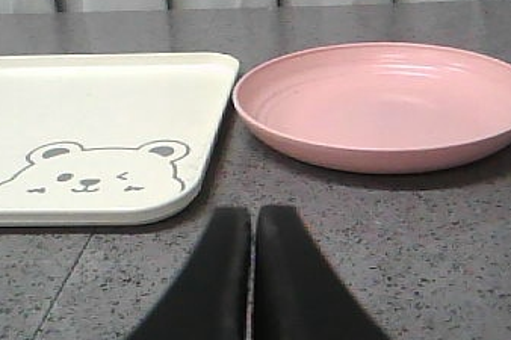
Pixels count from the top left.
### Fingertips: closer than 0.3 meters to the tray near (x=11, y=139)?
no

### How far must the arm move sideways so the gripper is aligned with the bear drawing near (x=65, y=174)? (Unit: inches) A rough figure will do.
4 inches left

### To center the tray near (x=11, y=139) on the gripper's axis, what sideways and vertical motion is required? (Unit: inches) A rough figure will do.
6 inches left, 6 inches down

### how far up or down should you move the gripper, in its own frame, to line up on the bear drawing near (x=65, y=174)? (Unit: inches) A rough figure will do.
6 inches down

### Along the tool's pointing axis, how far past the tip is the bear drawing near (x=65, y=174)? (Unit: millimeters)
303 millimeters

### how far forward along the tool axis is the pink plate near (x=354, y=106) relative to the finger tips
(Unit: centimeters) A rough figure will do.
38 centimeters

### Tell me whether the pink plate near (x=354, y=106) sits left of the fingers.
no

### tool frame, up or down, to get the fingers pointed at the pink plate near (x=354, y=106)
down

